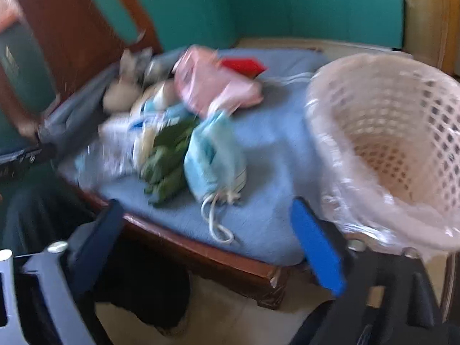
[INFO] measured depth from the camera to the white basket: 305 mm
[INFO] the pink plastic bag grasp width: 77 mm
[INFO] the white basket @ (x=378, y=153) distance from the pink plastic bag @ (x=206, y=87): 317 mm
